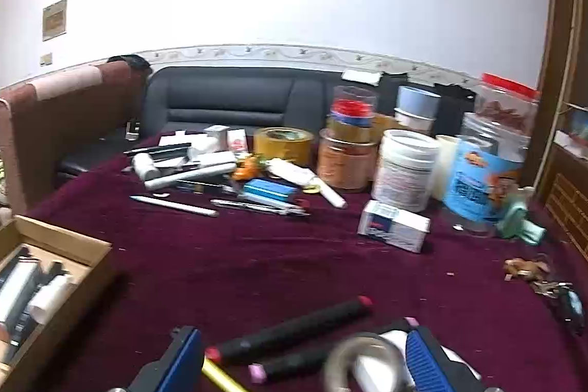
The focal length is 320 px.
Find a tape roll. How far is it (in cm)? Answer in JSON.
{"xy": [289, 144], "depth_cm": 52.7}
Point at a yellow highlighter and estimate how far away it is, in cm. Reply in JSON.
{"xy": [218, 377], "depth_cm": 20.5}
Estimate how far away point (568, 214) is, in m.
0.900
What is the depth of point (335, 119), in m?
0.435
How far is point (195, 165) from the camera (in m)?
0.532
